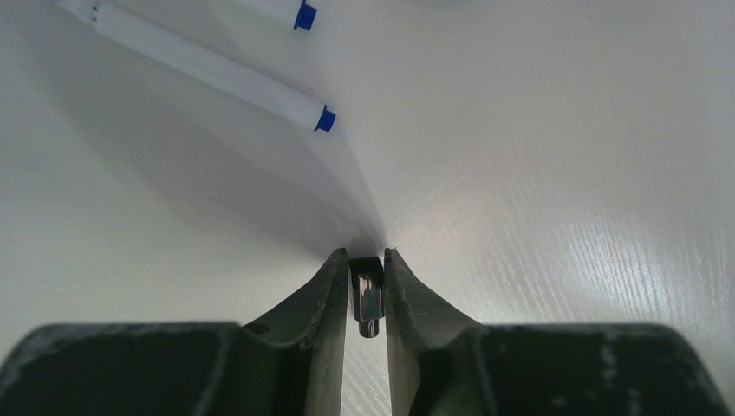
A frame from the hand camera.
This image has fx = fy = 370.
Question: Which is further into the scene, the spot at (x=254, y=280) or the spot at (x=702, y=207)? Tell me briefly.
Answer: That would be the spot at (x=702, y=207).

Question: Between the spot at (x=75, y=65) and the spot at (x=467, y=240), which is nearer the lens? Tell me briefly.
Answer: Should be the spot at (x=75, y=65).

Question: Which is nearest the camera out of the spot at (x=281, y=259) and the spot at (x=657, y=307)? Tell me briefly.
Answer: The spot at (x=281, y=259), by the look of it.

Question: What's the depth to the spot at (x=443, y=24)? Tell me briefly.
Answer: Maybe 0.123 m.

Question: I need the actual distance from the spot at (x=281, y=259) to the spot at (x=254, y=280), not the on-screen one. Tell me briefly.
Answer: 0.014 m

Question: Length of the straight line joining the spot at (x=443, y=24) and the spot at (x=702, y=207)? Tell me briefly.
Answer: About 0.156 m apart.

